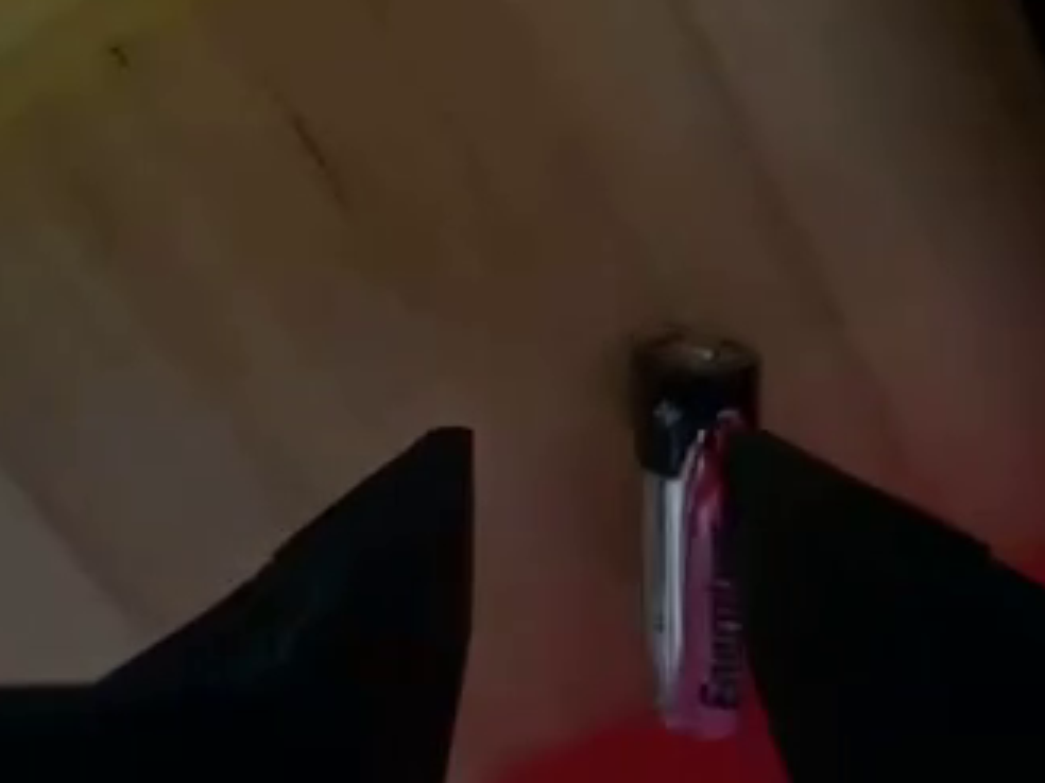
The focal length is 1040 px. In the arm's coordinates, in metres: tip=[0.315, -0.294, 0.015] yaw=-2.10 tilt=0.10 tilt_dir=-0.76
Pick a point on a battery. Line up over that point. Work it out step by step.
Battery: at (696, 370)
Spot straight below the gripper: (576, 401)
Error right in the image ≈ 0.012 m
Error up in the image ≈ 0.007 m
Image right, in the arm's axes = (cos(yaw), sin(yaw)) = (cos(-2.10), sin(-2.10)) = (-0.505, -0.863)
Image up, in the arm's axes = (-sin(yaw), cos(yaw)) = (0.863, -0.505)
Move = error right × image right + error up × image up = 0.012 × (-0.505, -0.863) + 0.007 × (0.863, -0.505) = (0.000, -0.014) m
Goal = tip + move = (0.315, -0.294) + (0.000, -0.014) = (0.315, -0.308) m
Length of the move = √(0.000² + (-0.014)²) = 0.014 m
Lined up before moving (within 0.02 m)? 0.014 < 0.02, so yes
